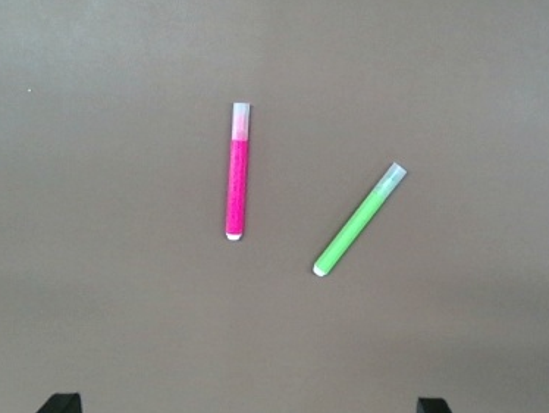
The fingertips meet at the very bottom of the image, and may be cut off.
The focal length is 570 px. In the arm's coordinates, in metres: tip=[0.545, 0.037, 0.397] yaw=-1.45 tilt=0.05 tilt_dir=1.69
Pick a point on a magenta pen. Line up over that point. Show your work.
Magenta pen: pixel (238, 191)
Where the gripper would land: (299, 218)
Error right in the picture: about -0.059 m
Error up in the picture: about 0.027 m
Picture right, in the arm's axes = (cos(yaw), sin(yaw)) = (cos(-1.45), sin(-1.45)) = (0.121, -0.993)
Picture up, in the arm's axes = (-sin(yaw), cos(yaw)) = (0.993, 0.121)
Move = error right * picture right + error up * picture up = -0.059 * (0.121, -0.993) + 0.027 * (0.993, 0.121) = (0.020, 0.062) m
Goal = tip + move = (0.545, 0.037) + (0.020, 0.062) = (0.565, 0.099) m
Distance to move = sqrt(0.020^2 + 0.062^2) = 0.065 m
Lined up to begin with (within 0.02 m)? 0.065 >= 0.02, so no
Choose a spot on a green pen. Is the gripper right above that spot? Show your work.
Green pen: pixel (358, 219)
Where the gripper would land: (299, 218)
Error right in the picture: about 0.057 m
Error up in the picture: about 0.000 m
Picture right, in the arm's axes = (cos(yaw), sin(yaw)) = (cos(-1.45), sin(-1.45)) = (0.121, -0.993)
Picture up, in the arm's axes = (-sin(yaw), cos(yaw)) = (0.993, 0.121)
Move = error right * picture right + error up * picture up = 0.057 * (0.121, -0.993) + 0.000 * (0.993, 0.121) = (0.007, -0.057) m
Goal = tip + move = (0.545, 0.037) + (0.007, -0.057) = (0.552, -0.020) m
Distance to move = sqrt(0.007^2 + (-0.057)^2) = 0.057 m
Lined up (within 0.02 m)? 0.057 >= 0.02, so no
